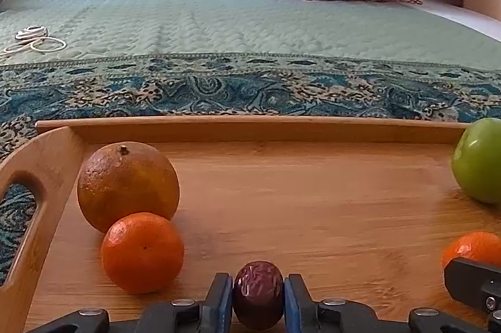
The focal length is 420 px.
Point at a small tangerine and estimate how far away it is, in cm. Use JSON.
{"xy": [142, 252], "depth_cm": 16.7}
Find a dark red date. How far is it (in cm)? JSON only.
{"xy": [259, 295], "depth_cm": 14.5}
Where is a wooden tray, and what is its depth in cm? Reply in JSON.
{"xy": [320, 216], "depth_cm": 23.8}
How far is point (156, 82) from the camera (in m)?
0.410
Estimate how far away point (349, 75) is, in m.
0.494
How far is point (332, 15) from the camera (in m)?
0.938
